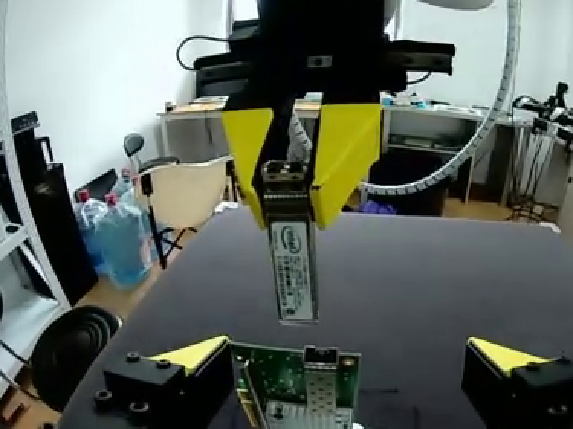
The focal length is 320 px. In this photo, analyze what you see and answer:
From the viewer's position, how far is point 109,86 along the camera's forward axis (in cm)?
203.0

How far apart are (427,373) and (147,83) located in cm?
285.6

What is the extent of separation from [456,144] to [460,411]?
2.663m

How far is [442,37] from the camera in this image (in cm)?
222.2

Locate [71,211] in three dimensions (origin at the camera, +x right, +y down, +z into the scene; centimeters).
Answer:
(-117.3, -2.7, 145.0)

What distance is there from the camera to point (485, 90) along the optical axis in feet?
7.400

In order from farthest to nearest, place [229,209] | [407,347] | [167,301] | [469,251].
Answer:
[229,209] → [469,251] → [167,301] → [407,347]

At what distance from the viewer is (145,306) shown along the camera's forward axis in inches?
15.32

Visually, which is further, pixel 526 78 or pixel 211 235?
pixel 526 78

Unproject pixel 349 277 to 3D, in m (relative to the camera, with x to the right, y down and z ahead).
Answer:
(0.083, 0.084, 0.421)

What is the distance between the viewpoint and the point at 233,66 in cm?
16.6

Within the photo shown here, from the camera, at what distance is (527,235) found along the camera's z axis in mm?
473

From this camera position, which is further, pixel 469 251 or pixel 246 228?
pixel 246 228

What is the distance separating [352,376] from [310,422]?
51 mm

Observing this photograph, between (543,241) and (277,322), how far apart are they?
1.608 feet

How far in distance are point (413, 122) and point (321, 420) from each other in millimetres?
2742

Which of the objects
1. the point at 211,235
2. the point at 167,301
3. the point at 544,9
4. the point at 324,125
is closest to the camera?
the point at 324,125

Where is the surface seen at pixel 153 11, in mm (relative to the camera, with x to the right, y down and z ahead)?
(-1240, -1733, 2219)

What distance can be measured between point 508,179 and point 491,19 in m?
1.457

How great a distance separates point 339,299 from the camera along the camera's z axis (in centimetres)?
38.2

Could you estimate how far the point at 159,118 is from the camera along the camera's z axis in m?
2.682

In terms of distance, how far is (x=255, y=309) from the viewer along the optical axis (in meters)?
0.378
